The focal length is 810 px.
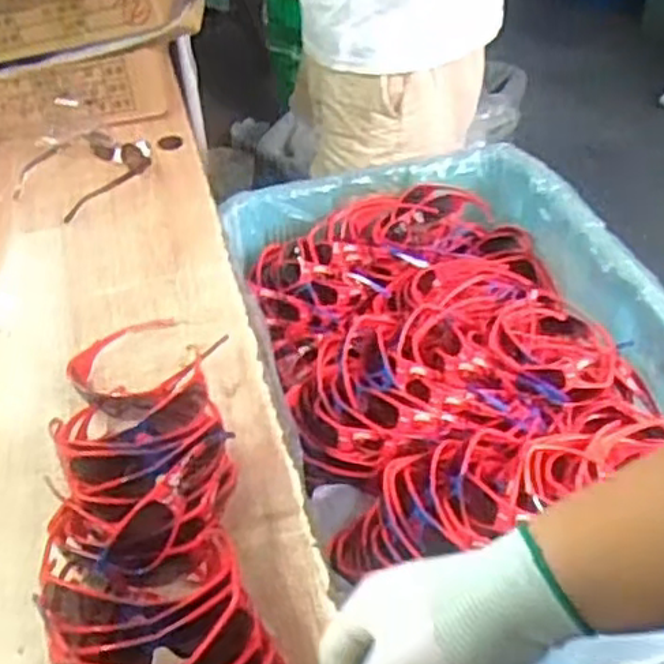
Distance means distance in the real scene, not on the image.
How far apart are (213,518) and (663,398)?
526mm

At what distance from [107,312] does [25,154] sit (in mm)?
351

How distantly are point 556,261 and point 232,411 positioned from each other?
48.3cm

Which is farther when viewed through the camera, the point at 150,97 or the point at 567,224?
the point at 150,97

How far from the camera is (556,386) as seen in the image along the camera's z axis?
2.700ft

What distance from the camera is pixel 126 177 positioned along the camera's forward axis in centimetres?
107.4

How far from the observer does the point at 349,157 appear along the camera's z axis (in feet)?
4.130

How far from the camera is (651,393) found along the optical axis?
0.915 meters

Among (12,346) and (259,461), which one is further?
(12,346)

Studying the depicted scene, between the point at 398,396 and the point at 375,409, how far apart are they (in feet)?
0.094

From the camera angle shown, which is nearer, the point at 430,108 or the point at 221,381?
the point at 221,381

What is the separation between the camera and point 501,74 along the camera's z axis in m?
2.161

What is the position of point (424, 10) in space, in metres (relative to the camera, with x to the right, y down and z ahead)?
(0.135, -0.468, 1.177)

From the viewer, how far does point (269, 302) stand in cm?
103.4

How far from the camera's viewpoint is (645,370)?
91.7cm

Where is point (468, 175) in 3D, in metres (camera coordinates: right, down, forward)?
(0.192, -0.222, 1.153)

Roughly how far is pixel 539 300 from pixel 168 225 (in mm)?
479

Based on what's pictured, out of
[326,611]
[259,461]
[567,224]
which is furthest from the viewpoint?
[567,224]

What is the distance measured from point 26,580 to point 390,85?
33.01 inches

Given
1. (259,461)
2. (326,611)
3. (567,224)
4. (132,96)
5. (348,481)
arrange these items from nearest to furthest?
(326,611), (259,461), (348,481), (567,224), (132,96)

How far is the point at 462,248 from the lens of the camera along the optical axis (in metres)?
1.133

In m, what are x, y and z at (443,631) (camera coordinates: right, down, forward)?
(0.055, 0.147, 0.405)

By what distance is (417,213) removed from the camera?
1.145m
